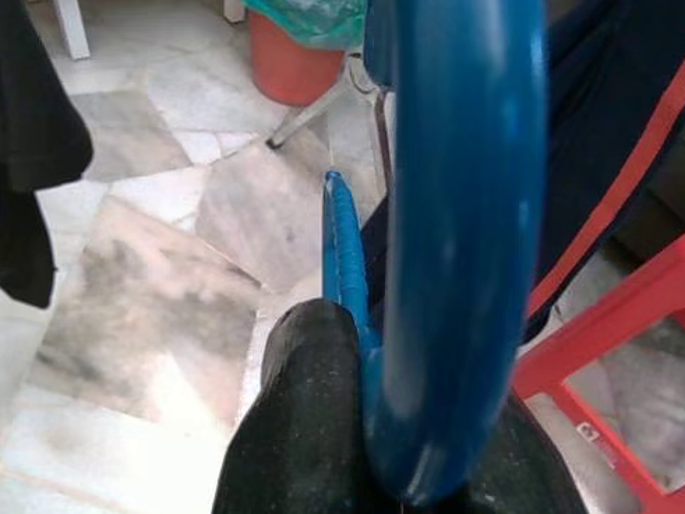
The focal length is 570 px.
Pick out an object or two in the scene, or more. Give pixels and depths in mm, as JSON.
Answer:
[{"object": "red stool", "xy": [664, 383], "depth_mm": 1037}]

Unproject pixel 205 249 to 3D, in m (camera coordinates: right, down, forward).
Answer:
(-0.246, -0.014, 1.018)

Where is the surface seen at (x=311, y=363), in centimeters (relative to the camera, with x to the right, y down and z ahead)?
(-0.4, 1.3, 6.8)

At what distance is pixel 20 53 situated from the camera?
356 millimetres

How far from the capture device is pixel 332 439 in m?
0.060

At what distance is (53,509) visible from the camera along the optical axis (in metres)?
0.730

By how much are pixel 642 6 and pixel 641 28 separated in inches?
0.44

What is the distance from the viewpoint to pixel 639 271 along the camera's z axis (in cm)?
75.6

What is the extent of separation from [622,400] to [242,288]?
2.293 feet

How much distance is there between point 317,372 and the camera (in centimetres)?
6.7

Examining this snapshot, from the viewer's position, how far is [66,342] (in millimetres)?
866

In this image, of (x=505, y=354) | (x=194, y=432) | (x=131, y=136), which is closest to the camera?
(x=505, y=354)

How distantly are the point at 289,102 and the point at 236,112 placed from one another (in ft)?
0.393

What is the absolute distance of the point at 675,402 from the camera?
3.333 ft

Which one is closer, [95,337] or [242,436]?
[242,436]

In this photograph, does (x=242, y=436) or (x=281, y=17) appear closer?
(x=242, y=436)

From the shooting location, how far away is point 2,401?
79.6 cm

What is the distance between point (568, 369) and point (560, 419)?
16.7 cm
